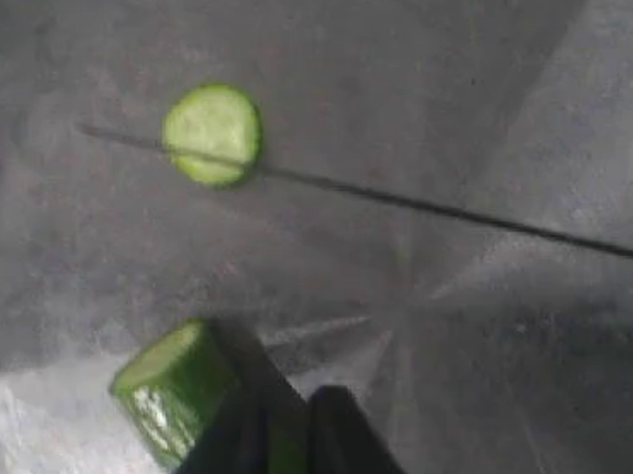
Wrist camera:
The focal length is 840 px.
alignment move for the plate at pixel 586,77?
Right 7.4 cm; up 3.3 cm.

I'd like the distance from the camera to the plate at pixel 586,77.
20.7 cm.

